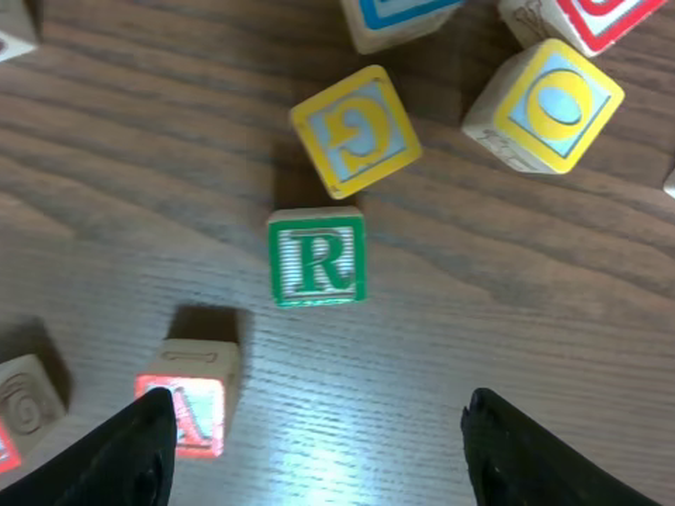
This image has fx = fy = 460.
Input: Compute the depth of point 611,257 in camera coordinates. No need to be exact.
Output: ~18 centimetres
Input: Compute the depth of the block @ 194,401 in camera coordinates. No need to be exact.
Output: ~15 centimetres
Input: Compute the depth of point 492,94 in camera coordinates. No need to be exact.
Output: ~15 centimetres
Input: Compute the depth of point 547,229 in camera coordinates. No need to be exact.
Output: ~17 centimetres
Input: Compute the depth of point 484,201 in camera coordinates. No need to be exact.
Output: ~17 centimetres
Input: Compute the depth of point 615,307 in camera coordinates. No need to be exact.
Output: ~18 centimetres
